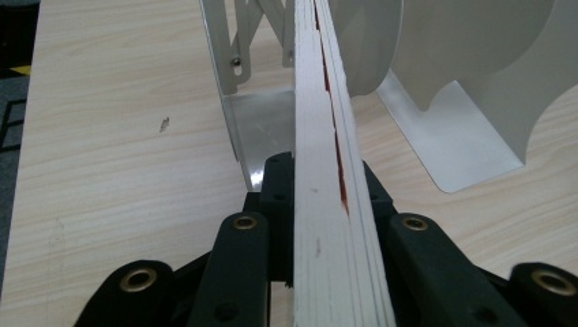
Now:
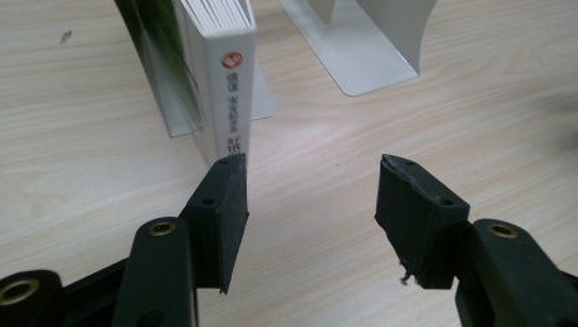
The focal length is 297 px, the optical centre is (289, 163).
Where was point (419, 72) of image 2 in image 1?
[524, 162]
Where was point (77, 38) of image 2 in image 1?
[174, 125]
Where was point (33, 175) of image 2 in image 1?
hidden
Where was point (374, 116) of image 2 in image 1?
[473, 219]
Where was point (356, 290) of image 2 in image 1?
out of view
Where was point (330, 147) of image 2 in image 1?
hidden
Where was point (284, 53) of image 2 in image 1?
[373, 139]
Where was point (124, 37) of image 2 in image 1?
[216, 122]
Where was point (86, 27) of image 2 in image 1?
[182, 113]
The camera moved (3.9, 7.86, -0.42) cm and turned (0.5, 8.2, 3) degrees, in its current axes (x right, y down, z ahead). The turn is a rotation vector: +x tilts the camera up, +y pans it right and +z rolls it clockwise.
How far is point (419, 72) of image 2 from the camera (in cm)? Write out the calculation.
In image 1: (524, 162)
Lens distortion: small
Corrected for the turn = (524, 162) rotated by (-0.5, -8.2, -3) degrees = (461, 154)
Disparity in y = 154 − 72 = 82 px
Pixels from centre = 154 − 163 = -9 px
Depth = (focal length × move down − pixels from centre × move ahead) / disparity = (297 × 7.86 − (-9) × (-0.42)) / 82 = (2334.42 − 3.78) / 82 = 2330.64 / 82 = 28.4 cm
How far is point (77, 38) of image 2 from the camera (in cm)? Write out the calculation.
In image 1: (174, 125)
Lens distortion: small
Corrected for the turn = (174, 125) rotated by (-0.5, -8.2, -3) degrees = (120, 133)
Disparity in y = 133 − 38 = 95 px
Pixels from centre = 133 − 163 = -30 px
Depth = (focal length × move down − pixels from centre × move ahead) / disparity = (297 × 7.86 − (-30) × (-0.42)) / 95 = (2334.42 − 12.6) / 95 = 2321.82 / 95 = 24.4 cm
